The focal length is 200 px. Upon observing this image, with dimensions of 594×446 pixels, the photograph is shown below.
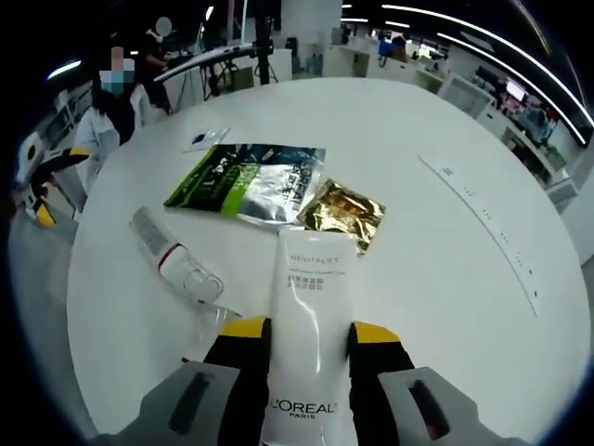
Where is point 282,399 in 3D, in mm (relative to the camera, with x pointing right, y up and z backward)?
(-15, -101, -86)

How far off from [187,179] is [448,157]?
392 mm

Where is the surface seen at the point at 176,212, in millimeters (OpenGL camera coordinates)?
(-140, 20, -176)

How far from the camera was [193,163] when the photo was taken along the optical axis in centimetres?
22.2

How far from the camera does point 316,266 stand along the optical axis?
0.442 ft

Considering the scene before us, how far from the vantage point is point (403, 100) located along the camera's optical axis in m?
0.401

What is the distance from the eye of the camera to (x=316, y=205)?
17.6 cm

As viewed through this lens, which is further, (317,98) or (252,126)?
(317,98)

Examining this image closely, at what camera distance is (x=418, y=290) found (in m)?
0.137

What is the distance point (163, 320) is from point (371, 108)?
1.527 ft

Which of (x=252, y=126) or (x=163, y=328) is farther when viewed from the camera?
(x=252, y=126)

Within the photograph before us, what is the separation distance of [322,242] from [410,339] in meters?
0.103

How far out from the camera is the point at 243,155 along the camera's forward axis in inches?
8.53

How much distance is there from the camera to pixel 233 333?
86mm

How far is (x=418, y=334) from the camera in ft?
0.386

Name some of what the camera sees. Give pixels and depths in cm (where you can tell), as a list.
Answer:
- white table (445, 307): 12.7 cm
- small gold sachet (342, 212): 17.3 cm
- clear bottle (174, 256)
- small dark sachet (206, 139): 25.3 cm

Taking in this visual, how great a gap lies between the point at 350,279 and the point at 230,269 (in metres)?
0.092
